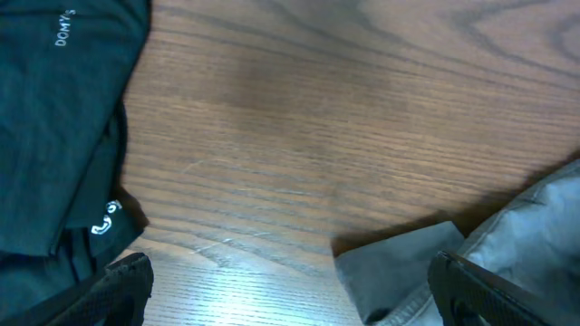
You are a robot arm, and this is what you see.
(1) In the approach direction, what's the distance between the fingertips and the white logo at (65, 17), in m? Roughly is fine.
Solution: Projected onto the approach axis, the distance from the fingertips to the white logo at (65, 17) comes to 0.19 meters.
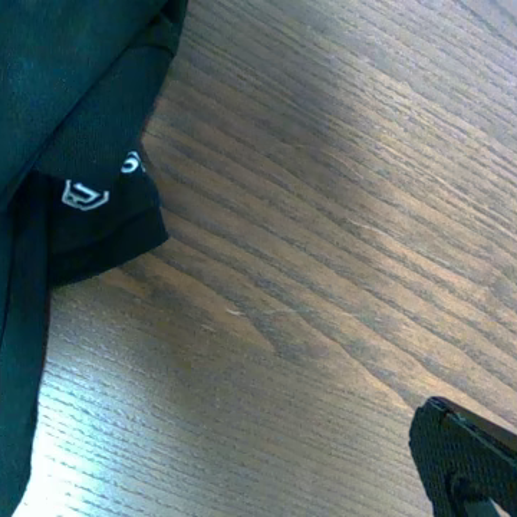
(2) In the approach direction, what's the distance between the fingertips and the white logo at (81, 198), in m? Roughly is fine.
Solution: Projected onto the approach axis, the distance from the fingertips to the white logo at (81, 198) comes to 0.10 meters.
